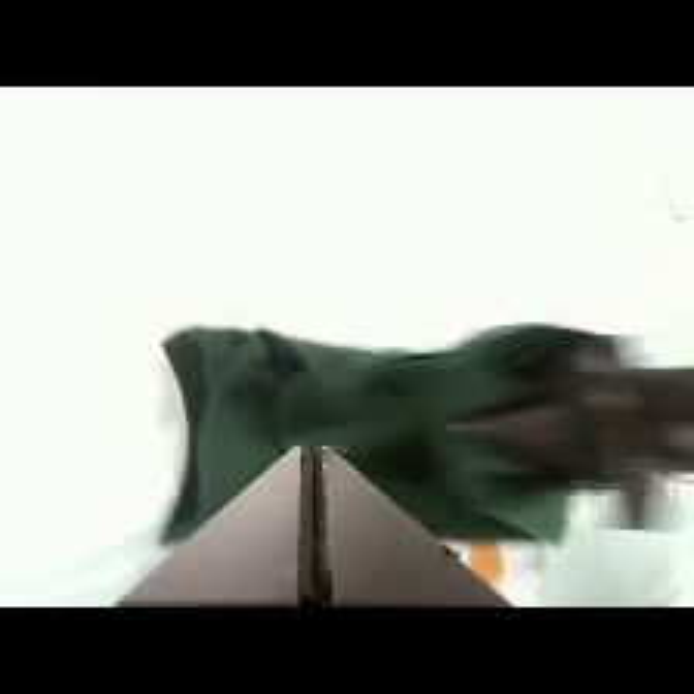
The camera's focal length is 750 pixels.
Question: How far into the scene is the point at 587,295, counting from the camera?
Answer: 76.9 centimeters

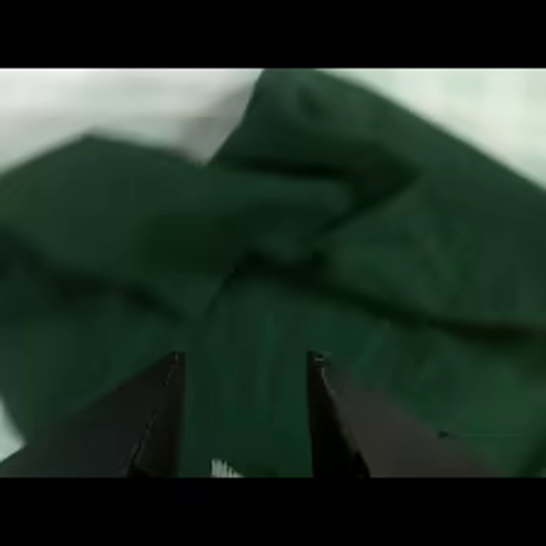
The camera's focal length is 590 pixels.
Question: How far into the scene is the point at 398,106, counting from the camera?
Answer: 37.8 centimeters

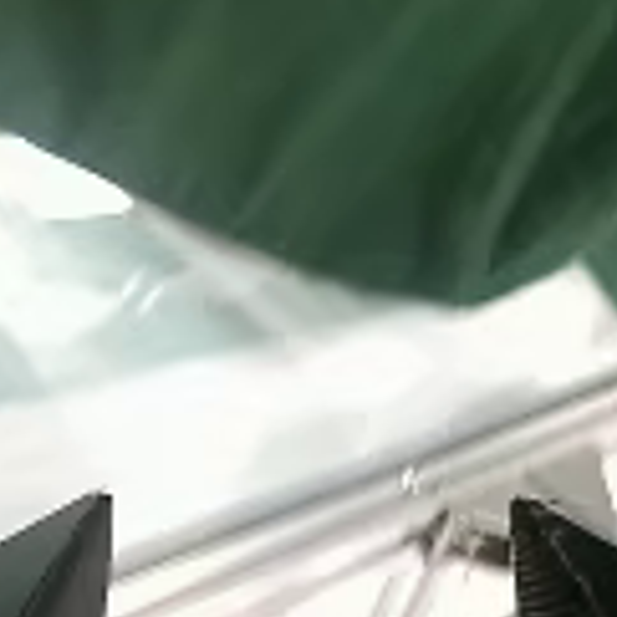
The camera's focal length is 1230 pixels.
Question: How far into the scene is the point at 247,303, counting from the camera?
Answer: 27.0 centimeters

